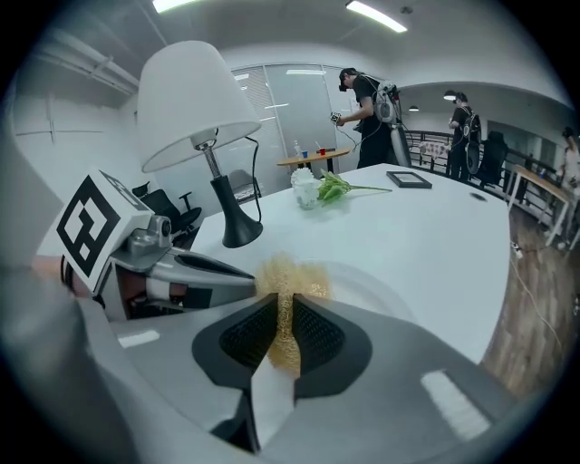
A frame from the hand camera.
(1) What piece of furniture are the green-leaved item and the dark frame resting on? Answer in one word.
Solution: Table
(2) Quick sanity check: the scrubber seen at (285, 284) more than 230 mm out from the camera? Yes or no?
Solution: No
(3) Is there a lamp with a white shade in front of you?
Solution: Yes, there is
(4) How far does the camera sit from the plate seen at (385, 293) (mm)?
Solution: About 125 mm
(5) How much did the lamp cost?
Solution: Can't tell from the photo
